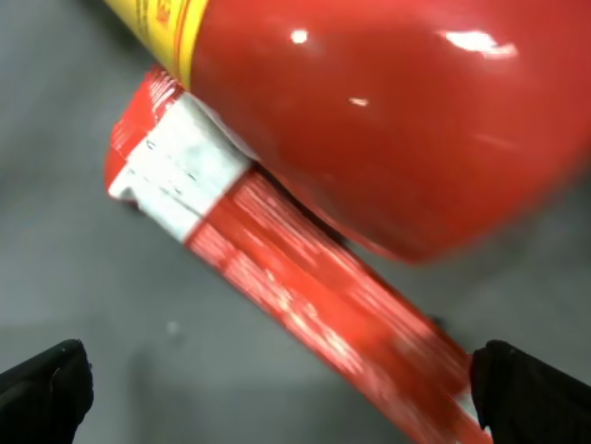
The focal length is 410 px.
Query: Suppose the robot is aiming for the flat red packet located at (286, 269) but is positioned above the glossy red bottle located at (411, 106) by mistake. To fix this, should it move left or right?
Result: left
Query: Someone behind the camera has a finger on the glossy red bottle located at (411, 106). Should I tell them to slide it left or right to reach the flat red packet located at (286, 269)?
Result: left
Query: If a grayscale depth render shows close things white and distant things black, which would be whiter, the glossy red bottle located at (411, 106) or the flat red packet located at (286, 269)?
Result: the glossy red bottle
